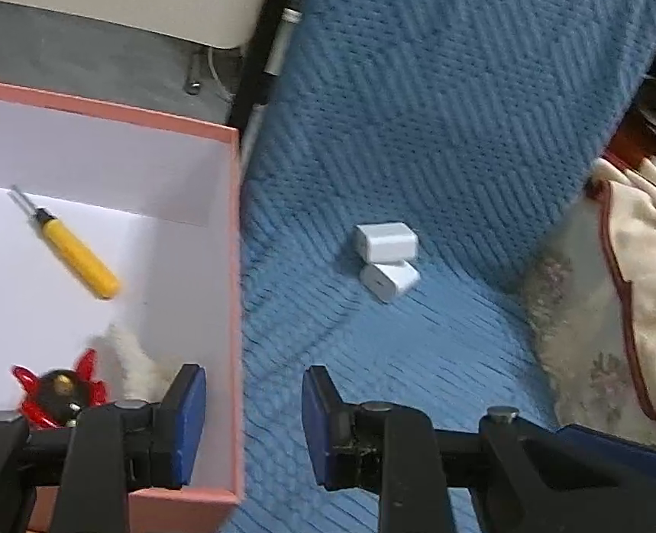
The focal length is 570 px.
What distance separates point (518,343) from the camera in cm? 62.7 cm
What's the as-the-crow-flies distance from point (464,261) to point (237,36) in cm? 35.9 cm
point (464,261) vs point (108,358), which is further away point (464,261)
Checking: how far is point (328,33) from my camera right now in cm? 45.8 cm
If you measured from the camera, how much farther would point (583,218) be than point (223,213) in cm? 17.9 cm
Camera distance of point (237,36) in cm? 46.8 cm
